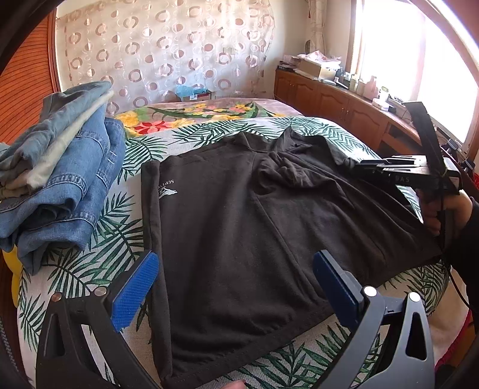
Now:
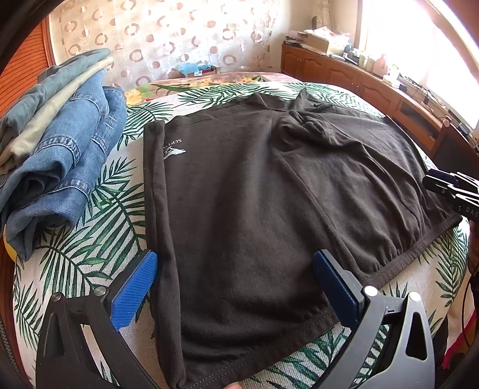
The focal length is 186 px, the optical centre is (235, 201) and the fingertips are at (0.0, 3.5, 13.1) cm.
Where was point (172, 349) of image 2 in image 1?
[164, 350]
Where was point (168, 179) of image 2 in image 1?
[162, 217]
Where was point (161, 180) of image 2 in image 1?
[156, 219]
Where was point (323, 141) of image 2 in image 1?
[294, 187]
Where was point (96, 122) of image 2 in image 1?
[99, 160]
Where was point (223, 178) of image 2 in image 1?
[207, 218]
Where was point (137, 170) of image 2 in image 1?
[136, 206]
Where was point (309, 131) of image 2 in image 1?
[282, 177]
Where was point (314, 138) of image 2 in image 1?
[286, 183]
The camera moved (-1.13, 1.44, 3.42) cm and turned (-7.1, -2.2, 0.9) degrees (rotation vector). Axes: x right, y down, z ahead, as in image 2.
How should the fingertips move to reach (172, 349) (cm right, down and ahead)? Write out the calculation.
Same point in image 1: (164, 350)
Lens distortion: too large to triangulate
Depth by eye ≈ 7.0 cm
Right of the camera ≈ -3.3 cm
Down from the camera ≈ 7.7 cm
From the fingertips = (right, down, depth) - fingertips = (-3.3, 7.7, 7.0) - (0.0, 3.5, 13.1) = (-3.3, 4.2, -6.1) cm
Is that point where the fingertips would close? no
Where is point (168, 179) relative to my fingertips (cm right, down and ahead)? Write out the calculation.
Same point in image 1: (162, 217)
Lens distortion: too large to triangulate
Depth by eye ≈ 15.1 cm
Right of the camera ≈ -5.7 cm
Down from the camera ≈ -1.9 cm
From the fingertips = (right, down, depth) - fingertips = (-5.7, -1.9, 15.1) - (0.0, 3.5, 13.1) = (-5.7, -5.4, 2.0) cm
Is that point where the fingertips would close? no
